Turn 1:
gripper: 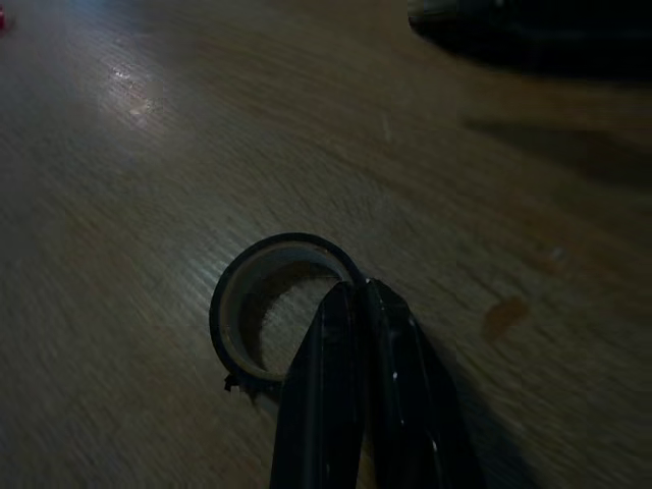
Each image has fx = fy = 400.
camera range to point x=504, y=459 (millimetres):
84
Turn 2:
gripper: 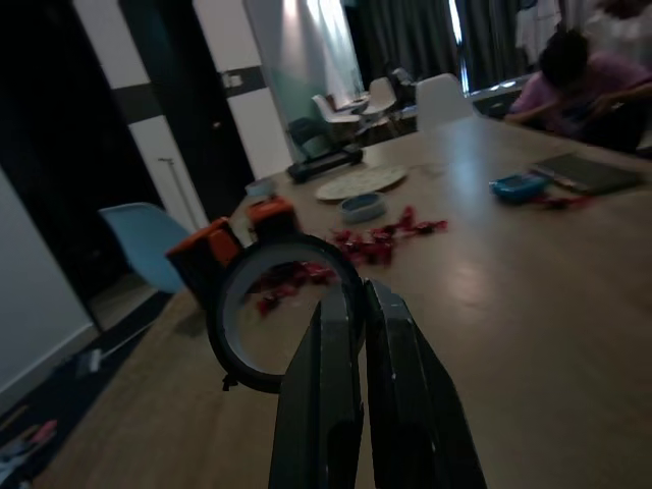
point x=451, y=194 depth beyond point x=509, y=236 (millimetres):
196
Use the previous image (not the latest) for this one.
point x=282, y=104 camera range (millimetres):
163
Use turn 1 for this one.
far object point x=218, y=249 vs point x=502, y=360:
point x=218, y=249
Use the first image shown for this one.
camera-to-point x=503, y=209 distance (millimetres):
121
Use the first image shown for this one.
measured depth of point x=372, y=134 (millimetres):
146
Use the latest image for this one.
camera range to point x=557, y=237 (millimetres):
429
